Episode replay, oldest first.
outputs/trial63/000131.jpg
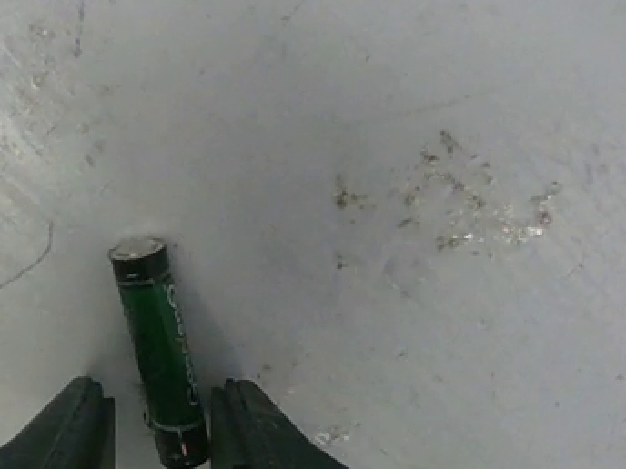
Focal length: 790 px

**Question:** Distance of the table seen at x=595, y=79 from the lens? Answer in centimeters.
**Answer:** The table seen at x=595, y=79 appears at a camera distance of 13.9 centimetres.

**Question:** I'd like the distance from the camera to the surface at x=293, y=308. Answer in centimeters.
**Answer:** The estimated depth of the surface at x=293, y=308 from the camera is 14.4 centimetres.

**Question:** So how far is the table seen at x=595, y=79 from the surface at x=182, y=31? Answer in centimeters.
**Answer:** The estimated distance from the surface at x=182, y=31 to the table seen at x=595, y=79 is 6.7 centimetres.

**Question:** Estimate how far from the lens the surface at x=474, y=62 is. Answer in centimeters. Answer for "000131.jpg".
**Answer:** From the look of it, the surface at x=474, y=62 is 13.4 centimetres from the camera.

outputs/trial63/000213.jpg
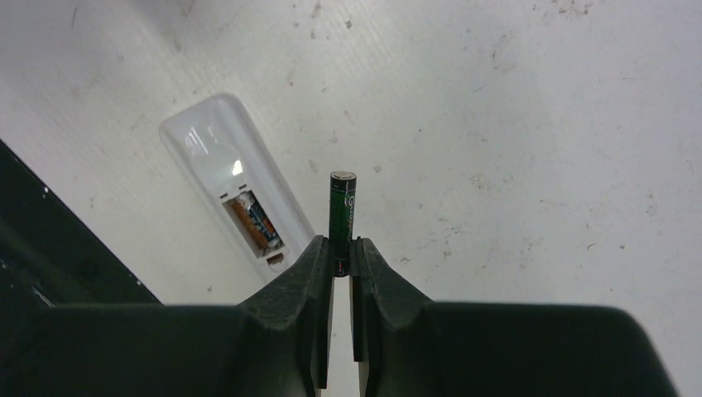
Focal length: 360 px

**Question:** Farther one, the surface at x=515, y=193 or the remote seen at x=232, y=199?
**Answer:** Between the surface at x=515, y=193 and the remote seen at x=232, y=199, the one lying at greater depth is the surface at x=515, y=193.

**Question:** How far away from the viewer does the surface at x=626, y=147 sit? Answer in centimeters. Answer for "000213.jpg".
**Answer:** Seen from the camera, the surface at x=626, y=147 lies at a depth of 26.5 centimetres.

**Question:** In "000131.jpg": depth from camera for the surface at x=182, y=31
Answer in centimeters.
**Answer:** The camera is separated from the surface at x=182, y=31 by 12.6 centimetres.

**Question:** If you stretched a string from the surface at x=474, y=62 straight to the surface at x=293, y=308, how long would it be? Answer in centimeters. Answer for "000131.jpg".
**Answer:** The actual distance between the surface at x=474, y=62 and the surface at x=293, y=308 is close to 5.1 centimetres.

